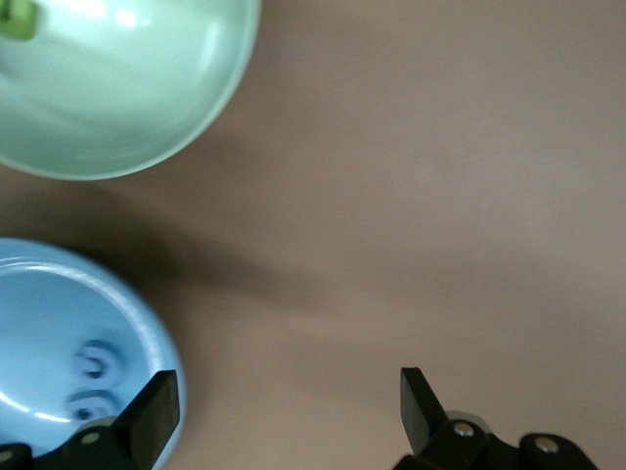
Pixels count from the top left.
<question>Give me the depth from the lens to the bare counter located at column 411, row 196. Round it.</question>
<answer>24 cm</answer>
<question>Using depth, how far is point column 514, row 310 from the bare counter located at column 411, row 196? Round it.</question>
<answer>11 cm</answer>
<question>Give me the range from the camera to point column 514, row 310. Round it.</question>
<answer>26 cm</answer>
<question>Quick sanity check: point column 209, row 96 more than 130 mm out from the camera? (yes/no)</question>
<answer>Yes</answer>
